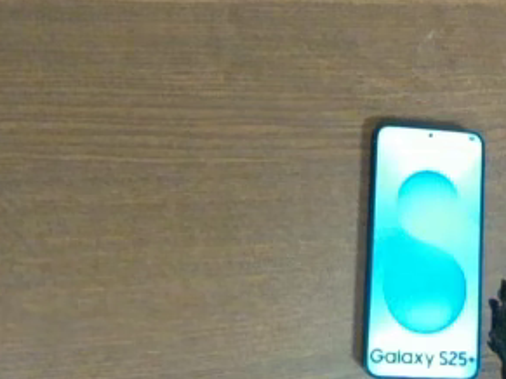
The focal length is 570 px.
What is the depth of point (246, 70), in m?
0.372
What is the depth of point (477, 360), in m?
0.357
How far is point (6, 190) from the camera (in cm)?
34.1
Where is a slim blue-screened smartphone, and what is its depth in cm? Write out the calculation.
Location: (428, 159)
Opposite edges: (421, 377), (427, 125)
Apparent span = sqrt((427 - 421)^2 + (377 - 125)^2) = 252 px
Actual span: about 15.9 cm
Depth = focal length * actual span / apparent span = 570 * 15.9 / 252 = 36.0 cm
